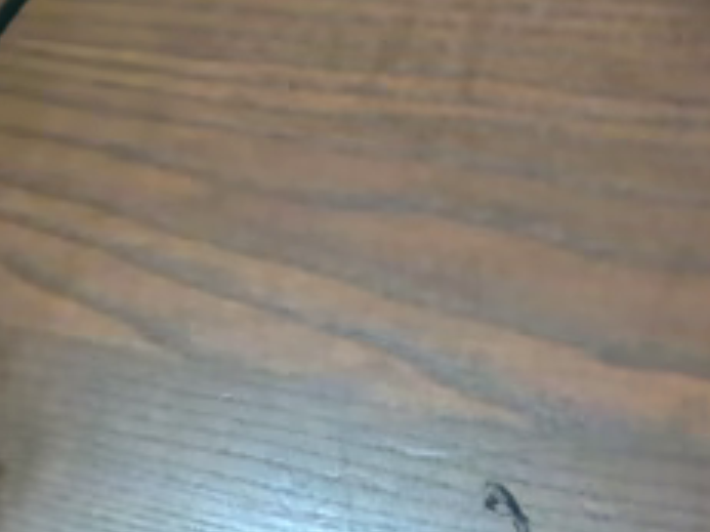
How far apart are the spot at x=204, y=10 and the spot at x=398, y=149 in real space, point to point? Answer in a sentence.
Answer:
The distance separating the spot at x=204, y=10 and the spot at x=398, y=149 is roughly 2.9 inches.
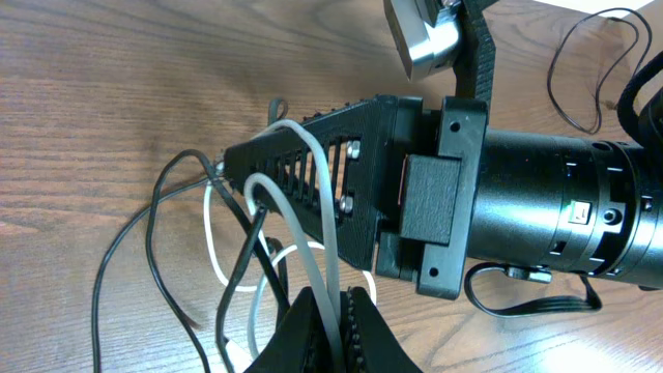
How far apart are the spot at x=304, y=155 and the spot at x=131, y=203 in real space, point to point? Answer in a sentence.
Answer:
The distance separating the spot at x=304, y=155 and the spot at x=131, y=203 is roughly 10.2 inches.
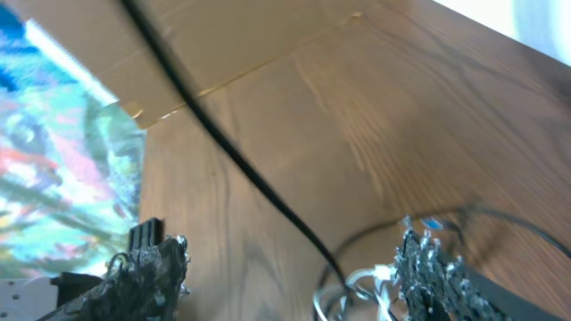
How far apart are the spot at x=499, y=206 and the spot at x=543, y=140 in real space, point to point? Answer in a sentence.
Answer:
The distance separating the spot at x=499, y=206 and the spot at x=543, y=140 is roughly 4.8 inches.
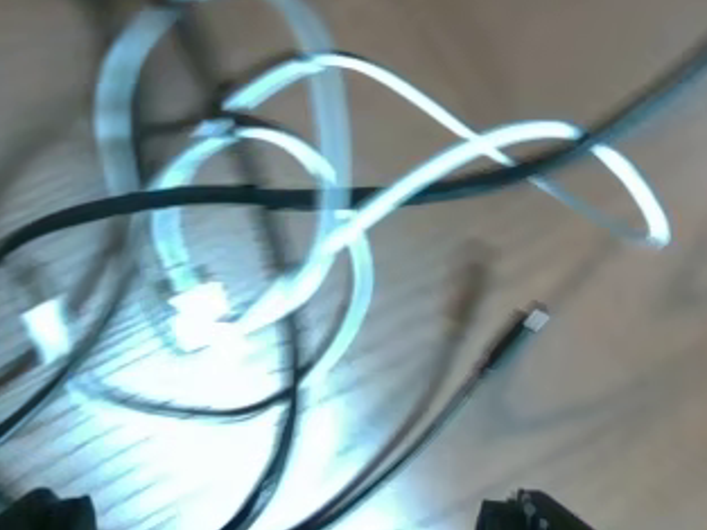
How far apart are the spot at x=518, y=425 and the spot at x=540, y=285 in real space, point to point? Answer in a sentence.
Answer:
The distance separating the spot at x=518, y=425 and the spot at x=540, y=285 is roughly 2.3 inches.
